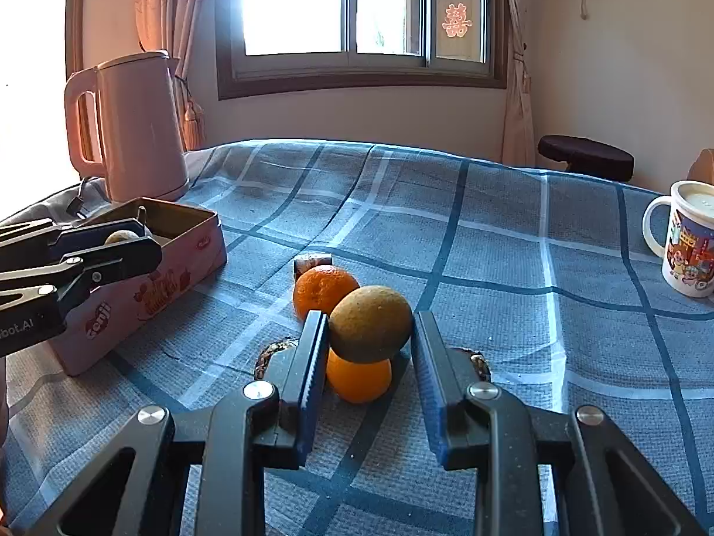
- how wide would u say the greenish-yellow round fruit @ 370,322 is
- ~0.027 metres.
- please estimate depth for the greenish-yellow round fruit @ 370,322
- ~0.110 metres.
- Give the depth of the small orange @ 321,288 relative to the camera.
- ~0.234 metres.
